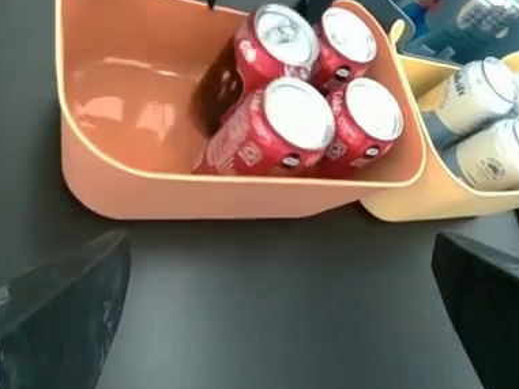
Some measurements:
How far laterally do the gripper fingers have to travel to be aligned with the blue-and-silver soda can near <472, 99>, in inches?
About 8.9 in right, I think.
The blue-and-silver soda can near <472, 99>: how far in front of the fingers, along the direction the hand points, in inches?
13.8 in in the pointing direction.
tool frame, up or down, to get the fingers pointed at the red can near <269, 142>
You'd move down.
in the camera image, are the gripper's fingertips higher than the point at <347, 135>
No.
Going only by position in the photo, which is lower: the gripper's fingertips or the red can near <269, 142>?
The gripper's fingertips are lower in the photo.
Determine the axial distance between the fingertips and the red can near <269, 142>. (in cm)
Around 18.4 cm to go.
